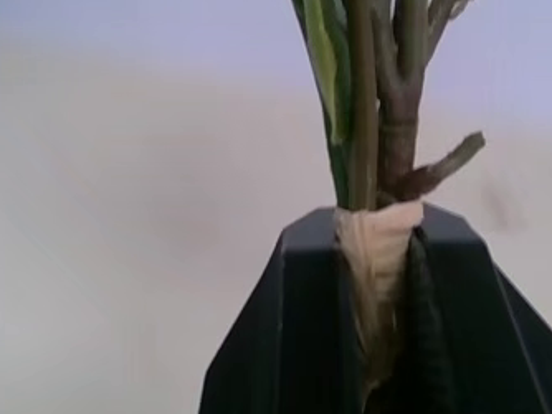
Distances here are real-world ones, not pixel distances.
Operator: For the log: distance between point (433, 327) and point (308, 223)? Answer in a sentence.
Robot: Measured point to point, point (433, 327) and point (308, 223) are 2.5 centimetres apart.
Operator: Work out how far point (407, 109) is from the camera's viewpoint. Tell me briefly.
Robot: Along the camera's viewing axis, point (407, 109) is 8.7 centimetres out.
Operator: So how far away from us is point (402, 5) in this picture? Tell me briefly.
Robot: Looking through the camera, point (402, 5) is about 8.4 centimetres away.
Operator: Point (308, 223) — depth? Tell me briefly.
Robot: The camera sees point (308, 223) at a depth of 8.6 centimetres.
